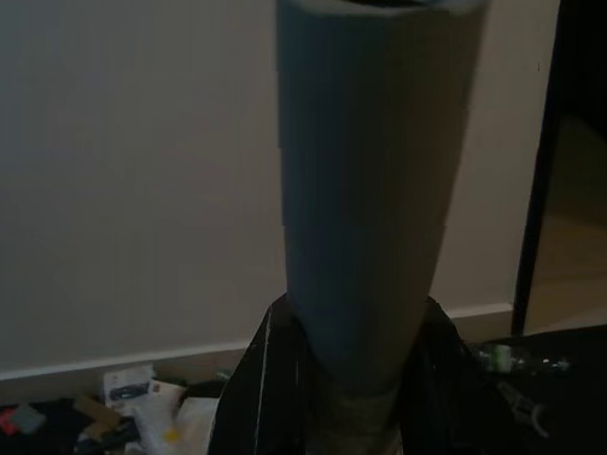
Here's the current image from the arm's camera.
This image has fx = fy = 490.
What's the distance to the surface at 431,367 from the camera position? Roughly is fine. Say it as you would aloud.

Eight centimetres.

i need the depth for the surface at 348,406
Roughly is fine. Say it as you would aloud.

Eight centimetres.

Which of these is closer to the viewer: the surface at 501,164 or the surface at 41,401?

The surface at 501,164.

